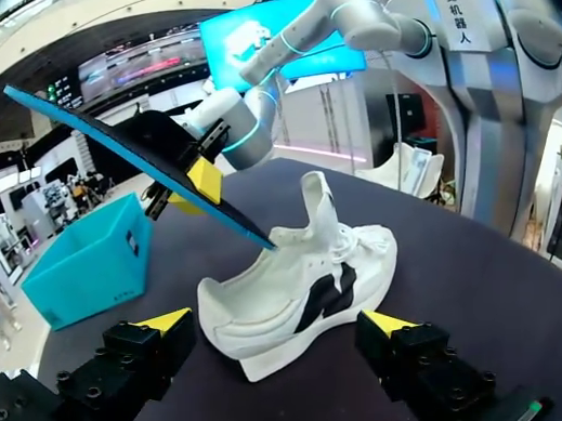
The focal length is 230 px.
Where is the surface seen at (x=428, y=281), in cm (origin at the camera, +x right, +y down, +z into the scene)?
(21.5, 9.9, 27.1)

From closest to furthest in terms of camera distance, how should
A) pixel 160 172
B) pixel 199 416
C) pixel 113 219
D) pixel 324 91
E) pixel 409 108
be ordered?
1. pixel 160 172
2. pixel 199 416
3. pixel 113 219
4. pixel 409 108
5. pixel 324 91

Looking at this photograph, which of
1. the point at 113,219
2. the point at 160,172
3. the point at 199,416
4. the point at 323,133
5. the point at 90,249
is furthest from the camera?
the point at 323,133

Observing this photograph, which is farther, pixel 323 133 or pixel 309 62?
pixel 323 133

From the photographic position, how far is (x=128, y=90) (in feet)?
15.470

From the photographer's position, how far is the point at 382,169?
151.2 cm

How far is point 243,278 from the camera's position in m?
0.245

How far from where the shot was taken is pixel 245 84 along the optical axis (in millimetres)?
1375

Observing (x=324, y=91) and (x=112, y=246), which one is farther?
(x=324, y=91)

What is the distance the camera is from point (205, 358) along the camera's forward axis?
0.236 meters

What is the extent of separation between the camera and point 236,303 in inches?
8.37

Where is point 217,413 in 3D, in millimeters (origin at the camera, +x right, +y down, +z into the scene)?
(-68, 215, 164)

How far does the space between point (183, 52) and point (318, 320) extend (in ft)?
22.704

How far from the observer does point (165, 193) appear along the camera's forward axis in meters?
0.230

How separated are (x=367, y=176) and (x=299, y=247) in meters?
1.417

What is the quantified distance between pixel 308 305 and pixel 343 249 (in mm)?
73

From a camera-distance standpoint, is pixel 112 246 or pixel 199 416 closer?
pixel 199 416

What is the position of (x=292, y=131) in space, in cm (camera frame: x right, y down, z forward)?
(25.2, -166.4, 461.8)

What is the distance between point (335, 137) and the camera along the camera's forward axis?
3.766 m

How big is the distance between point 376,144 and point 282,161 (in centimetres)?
124.2

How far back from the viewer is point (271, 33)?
1.198m

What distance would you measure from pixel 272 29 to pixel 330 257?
158.9 centimetres

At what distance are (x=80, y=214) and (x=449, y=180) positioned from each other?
315.35 inches
